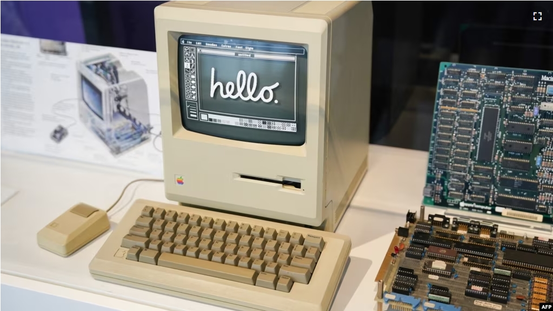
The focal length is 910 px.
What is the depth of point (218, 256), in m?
1.180
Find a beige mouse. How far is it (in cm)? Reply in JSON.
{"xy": [73, 230], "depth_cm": 126.3}
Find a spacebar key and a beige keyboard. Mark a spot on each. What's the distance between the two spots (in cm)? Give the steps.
Spacebar key: pixel (207, 268), depth ≈ 116.4 cm
Beige keyboard: pixel (221, 259), depth ≈ 117.8 cm
Difference across the image ≈ 2.0 cm
Depth difference = 117.8 − 116.4 = 1.4 cm
Distance = √(difference across the image² + depth difference²) = √(2.0² + 1.4²) = 2.4 cm
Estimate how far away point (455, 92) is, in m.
1.297
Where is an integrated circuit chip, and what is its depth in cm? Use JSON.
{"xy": [487, 134], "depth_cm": 128.8}
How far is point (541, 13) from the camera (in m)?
1.378
